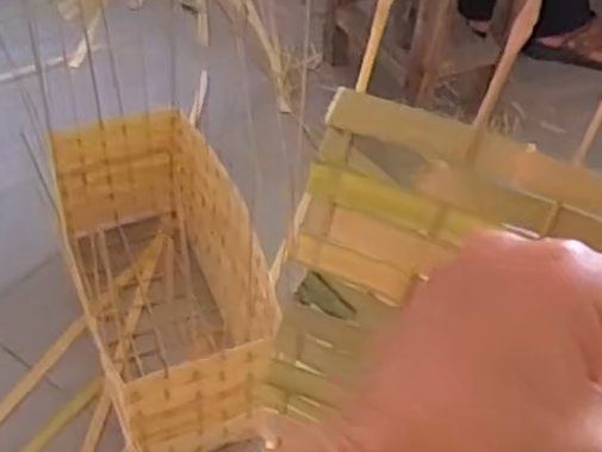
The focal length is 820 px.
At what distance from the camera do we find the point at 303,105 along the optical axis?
5.186 feet

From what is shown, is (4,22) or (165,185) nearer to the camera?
(165,185)

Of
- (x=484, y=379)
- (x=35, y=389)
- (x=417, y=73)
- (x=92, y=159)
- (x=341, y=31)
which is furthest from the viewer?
(x=341, y=31)

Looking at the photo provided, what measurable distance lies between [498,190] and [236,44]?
4.472ft

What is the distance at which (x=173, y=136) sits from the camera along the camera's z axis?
1203mm

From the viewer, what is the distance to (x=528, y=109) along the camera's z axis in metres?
1.551

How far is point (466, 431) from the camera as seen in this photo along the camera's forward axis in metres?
0.210

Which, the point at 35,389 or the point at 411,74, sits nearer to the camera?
the point at 35,389

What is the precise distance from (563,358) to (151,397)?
27.69 inches

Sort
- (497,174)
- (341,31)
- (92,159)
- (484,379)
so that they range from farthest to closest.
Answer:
1. (341,31)
2. (92,159)
3. (497,174)
4. (484,379)

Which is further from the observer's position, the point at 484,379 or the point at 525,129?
the point at 525,129

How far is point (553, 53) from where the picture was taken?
5.390 feet

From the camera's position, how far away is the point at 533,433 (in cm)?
21.2

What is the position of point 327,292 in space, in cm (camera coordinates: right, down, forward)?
(1.1, 2.9, 35.8)

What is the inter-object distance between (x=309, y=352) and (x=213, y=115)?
1.267m

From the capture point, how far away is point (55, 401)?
105.0 centimetres

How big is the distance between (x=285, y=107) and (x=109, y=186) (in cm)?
42.0

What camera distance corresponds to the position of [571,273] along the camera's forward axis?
0.733ft

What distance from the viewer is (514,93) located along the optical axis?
1563 millimetres

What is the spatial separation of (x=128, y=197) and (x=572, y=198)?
1.023m

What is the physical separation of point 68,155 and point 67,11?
2.510 feet

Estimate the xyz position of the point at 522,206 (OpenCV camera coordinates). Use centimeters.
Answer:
(8.2, -0.7, 30.4)

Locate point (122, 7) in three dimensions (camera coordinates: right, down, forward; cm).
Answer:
(-36.2, -44.1, 168.2)
